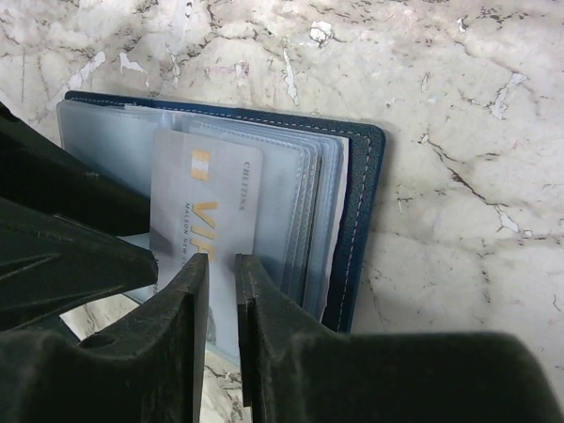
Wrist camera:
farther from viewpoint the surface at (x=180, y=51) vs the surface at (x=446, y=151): the surface at (x=180, y=51)
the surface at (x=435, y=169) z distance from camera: 13cm
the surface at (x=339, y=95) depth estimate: 14cm
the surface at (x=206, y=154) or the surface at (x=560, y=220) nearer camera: the surface at (x=560, y=220)
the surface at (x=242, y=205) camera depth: 15cm
